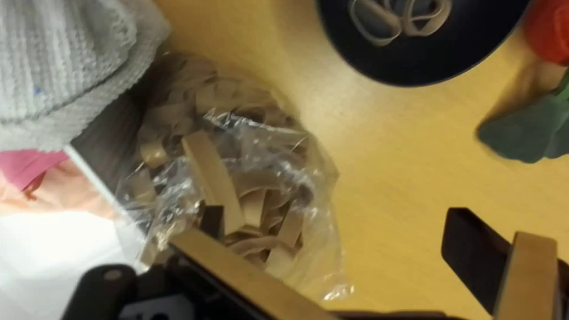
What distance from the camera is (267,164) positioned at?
22.9cm

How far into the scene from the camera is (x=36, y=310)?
47.5 cm

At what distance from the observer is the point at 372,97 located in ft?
1.378

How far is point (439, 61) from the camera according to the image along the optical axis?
1.267 ft

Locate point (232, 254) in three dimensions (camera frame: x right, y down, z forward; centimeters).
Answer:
(-1.4, 2.5, 10.9)

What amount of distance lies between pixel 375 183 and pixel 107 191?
302 millimetres

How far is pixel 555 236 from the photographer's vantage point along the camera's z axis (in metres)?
0.527

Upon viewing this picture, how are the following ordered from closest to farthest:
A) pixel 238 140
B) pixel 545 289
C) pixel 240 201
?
pixel 545 289, pixel 240 201, pixel 238 140

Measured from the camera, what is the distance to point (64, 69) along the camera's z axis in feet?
0.727

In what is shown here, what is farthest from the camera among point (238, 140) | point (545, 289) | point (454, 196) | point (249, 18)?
point (454, 196)

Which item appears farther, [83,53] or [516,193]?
[516,193]

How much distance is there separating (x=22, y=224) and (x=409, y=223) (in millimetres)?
438

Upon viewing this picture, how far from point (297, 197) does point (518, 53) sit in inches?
12.31

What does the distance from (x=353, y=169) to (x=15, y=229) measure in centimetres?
37.6

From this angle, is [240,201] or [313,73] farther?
[313,73]

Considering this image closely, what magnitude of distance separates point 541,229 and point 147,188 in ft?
1.592

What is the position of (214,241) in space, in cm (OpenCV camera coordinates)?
(-2.0, 2.3, 11.5)

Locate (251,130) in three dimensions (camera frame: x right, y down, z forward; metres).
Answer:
(-0.020, -0.018, 0.251)

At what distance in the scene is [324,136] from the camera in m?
0.436

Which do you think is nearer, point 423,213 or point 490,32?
point 490,32

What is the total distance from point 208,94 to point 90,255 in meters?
0.282

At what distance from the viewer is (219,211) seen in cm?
14.6

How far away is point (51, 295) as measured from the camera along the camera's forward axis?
473mm
